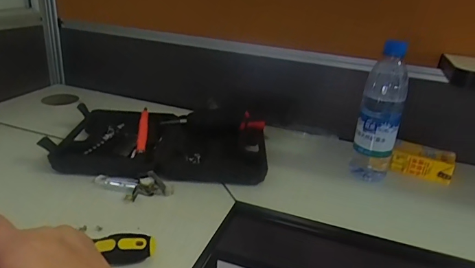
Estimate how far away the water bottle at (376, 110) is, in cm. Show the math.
Edges: (398, 40), (365, 180)
Real size ≈ 22.5 cm
Apparent size = √((398 − 365)² + (180 − 40)²) = 144 px
Focal length ≈ 380 px
Depth = focal length × real size ÷ apparent size = 380 × 22.5 ÷ 144 = 59.4 cm
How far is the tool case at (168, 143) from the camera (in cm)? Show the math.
Edges: (36, 143), (267, 157)
Real size ≈ 40.5 cm
Apparent size = √((267 − 36)² + (157 − 143)²) = 231 px
Depth = focal length × real size ÷ apparent size = 380 × 40.5 ÷ 231 = 66.6 cm
